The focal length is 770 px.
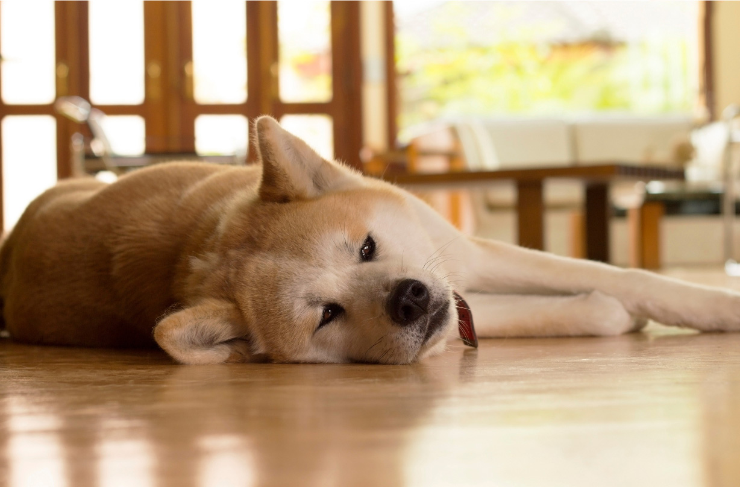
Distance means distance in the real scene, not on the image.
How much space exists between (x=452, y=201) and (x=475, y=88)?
4.01 meters

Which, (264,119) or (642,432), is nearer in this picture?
(642,432)

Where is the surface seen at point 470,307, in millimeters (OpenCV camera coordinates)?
(284, 180, 2168)

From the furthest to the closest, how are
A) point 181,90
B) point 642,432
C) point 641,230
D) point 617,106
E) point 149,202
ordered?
point 617,106 → point 181,90 → point 641,230 → point 149,202 → point 642,432

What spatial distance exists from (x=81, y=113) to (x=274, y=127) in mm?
5105

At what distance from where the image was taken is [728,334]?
2.00 metres

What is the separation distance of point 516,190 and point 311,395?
339cm

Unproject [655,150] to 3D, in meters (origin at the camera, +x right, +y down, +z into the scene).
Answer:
(3.32, -1.08, 8.96)

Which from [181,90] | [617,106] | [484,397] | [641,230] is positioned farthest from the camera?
[617,106]

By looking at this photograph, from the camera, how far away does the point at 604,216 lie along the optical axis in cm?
513

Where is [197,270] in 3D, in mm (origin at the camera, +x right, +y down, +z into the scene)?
(-398, 63, 1785)

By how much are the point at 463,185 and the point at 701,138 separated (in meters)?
5.06

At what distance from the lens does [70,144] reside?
10164 mm

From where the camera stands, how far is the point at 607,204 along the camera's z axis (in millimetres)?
5137

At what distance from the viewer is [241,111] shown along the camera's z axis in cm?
1040

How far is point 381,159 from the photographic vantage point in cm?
897

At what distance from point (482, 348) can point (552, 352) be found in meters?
0.21

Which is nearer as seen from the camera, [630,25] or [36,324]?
[36,324]

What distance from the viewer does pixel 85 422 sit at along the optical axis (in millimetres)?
1134

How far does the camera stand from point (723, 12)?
35.2 feet

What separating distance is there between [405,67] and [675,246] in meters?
4.96

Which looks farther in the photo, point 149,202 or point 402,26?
point 402,26

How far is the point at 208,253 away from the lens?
1.79 metres
